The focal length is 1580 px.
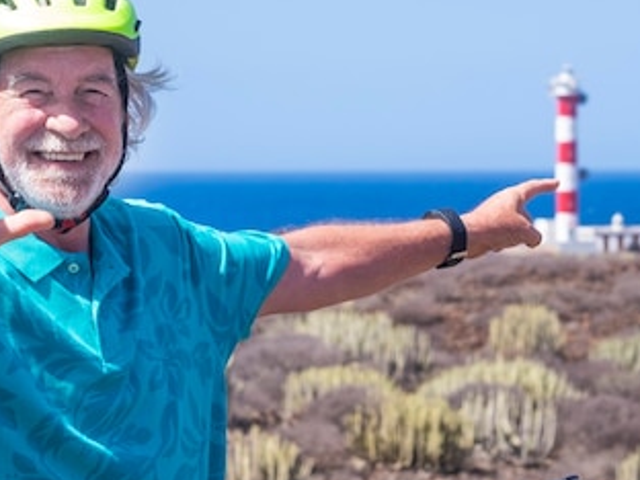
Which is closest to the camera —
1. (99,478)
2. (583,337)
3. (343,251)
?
(99,478)

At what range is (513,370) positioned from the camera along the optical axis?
1350 centimetres

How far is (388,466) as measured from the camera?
10885 millimetres

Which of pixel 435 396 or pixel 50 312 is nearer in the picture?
pixel 50 312

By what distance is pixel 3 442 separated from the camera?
2.31 m

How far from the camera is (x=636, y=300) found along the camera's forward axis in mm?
19817

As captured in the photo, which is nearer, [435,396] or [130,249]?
[130,249]

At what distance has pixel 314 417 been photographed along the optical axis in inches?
457

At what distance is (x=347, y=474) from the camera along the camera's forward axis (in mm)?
10513

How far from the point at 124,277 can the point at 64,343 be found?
0.21m

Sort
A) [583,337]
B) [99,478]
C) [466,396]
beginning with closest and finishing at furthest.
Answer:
[99,478], [466,396], [583,337]

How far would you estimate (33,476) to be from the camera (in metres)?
2.33

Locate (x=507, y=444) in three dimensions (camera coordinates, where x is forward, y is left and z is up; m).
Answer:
(11.58, -1.39, -1.51)

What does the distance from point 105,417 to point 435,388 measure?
10664 mm

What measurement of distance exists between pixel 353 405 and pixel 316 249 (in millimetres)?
8703

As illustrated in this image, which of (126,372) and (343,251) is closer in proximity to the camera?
(126,372)

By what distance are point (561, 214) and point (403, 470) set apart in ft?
84.8

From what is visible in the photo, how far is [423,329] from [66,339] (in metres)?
16.0

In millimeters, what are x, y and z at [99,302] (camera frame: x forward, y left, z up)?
(2472, 341, -97)

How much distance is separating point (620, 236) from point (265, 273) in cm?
3511

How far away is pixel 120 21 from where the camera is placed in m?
2.54

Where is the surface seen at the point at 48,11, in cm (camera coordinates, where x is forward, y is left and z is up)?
(248, 42, 36)

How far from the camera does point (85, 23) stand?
2.47 metres
